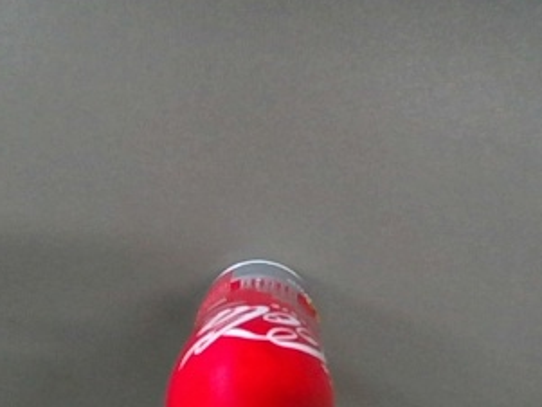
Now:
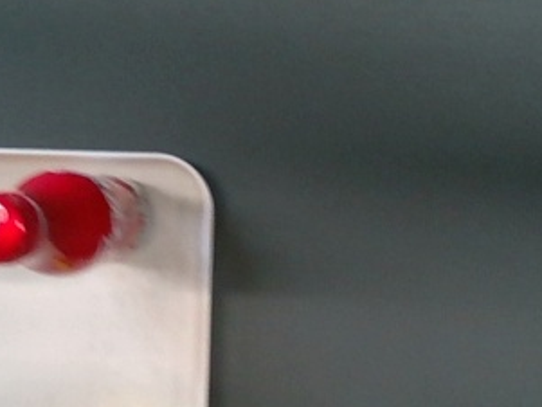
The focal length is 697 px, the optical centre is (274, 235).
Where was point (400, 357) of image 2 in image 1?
[19, 56]
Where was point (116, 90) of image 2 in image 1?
out of view
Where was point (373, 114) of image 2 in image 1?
out of view
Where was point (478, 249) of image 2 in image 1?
out of view
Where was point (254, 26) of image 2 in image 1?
out of view
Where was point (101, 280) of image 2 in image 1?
out of view
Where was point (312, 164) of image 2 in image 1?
out of view
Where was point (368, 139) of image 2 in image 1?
out of view
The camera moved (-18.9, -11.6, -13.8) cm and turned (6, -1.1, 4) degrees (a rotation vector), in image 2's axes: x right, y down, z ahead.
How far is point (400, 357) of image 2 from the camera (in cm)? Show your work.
Same point in image 1: (19, 56)
Lens distortion: small
Without the rotation = (19, 56) rotated by (-6, 1.1, -4) degrees = (30, 150)
Shift in x = 30 - 400 = -370 px
Pixels from centre = 30 - 274 = -244 px
Depth = (focal length × move right - pixels from centre × move ahead) / shift = (697 × (-18.9) - (-244) × (-13.8)) / (-370) = (-13173.3 - 3367.2) / (-370) = -16540.5 / (-370) = 44.7 cm
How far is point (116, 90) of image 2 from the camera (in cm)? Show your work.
Same point in image 1: out of view, so can't triangulate
Depth by eye ≈ 44.1 cm
